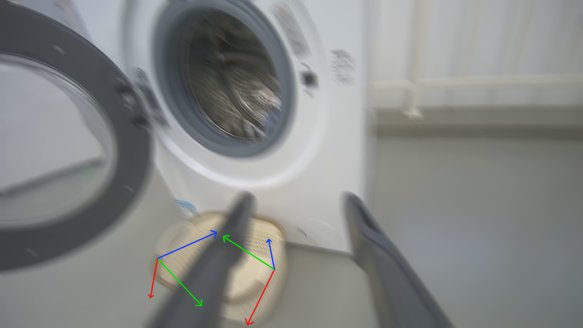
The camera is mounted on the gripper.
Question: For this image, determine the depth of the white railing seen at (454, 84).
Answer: About 38.6 in.

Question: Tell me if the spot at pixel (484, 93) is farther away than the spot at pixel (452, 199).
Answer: Yes.

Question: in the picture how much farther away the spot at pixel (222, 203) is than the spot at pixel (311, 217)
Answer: About 3.5 in.

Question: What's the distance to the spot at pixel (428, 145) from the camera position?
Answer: About 40.5 in.

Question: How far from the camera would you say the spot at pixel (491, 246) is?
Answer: About 21.1 in.

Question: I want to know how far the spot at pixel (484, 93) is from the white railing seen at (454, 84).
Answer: About 7.0 in.

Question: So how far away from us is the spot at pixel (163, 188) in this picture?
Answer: About 41.1 in.

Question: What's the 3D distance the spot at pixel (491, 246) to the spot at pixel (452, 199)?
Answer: About 7.3 in.

